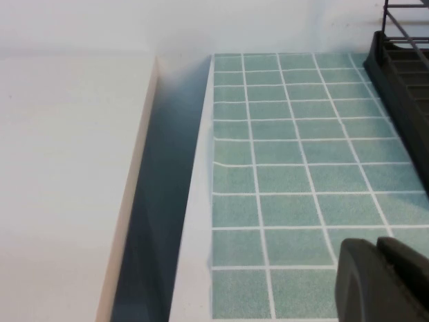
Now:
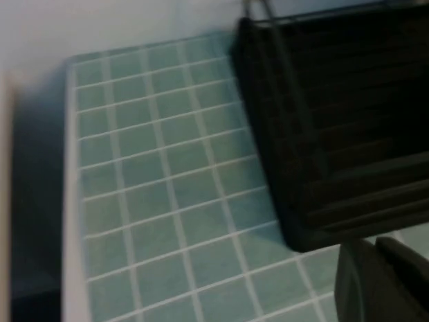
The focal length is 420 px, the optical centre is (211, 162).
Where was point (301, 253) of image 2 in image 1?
out of view
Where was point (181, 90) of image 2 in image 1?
[316, 84]
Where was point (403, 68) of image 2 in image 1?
out of view
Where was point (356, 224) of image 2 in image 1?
out of view
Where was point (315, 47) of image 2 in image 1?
out of view
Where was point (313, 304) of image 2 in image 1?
out of view
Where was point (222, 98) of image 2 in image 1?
[357, 93]
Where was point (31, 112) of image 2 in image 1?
[170, 102]
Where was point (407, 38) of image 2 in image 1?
out of view
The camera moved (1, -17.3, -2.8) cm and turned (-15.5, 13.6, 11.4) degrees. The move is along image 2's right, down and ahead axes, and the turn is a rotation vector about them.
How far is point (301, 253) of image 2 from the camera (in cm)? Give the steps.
Same point in image 1: out of view, so can't triangulate
Estimated depth ≈ 41.9 cm
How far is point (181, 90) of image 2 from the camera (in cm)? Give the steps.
Same point in image 1: (316, 84)
Lens distortion: small
Without the rotation = (316, 84) rotated by (15.5, -13.6, -11.4) degrees = (189, -50)
Parallax in y = -50 - 90 = -140 px
Pixels from centre = -50 - 162 = -212 px
Depth = (focal length · move down - pixels from centre · move ahead) / parallax = (420 · (-17.3) - (-212) · (-2.8)) / (-140) = (-7266 - 593.6) / (-140) = -7859.6 / (-140) = 56.1 cm
